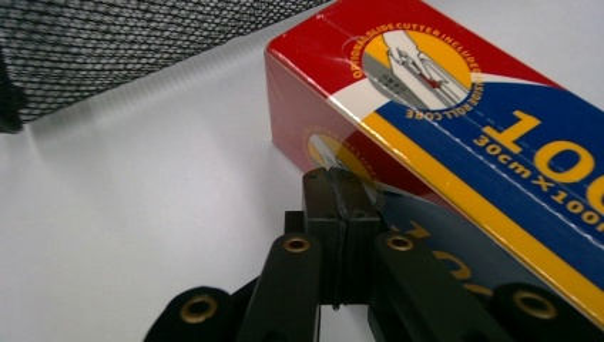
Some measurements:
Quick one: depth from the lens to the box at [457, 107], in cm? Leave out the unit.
8
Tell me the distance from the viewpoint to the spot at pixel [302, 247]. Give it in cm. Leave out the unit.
7
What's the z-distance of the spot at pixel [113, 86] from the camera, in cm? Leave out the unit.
15
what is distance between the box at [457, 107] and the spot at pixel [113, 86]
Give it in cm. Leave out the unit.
15
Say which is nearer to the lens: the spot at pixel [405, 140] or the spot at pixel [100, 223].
spot at pixel [405, 140]
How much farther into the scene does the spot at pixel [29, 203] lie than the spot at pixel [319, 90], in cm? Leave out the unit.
4
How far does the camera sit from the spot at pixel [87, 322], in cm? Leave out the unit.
11
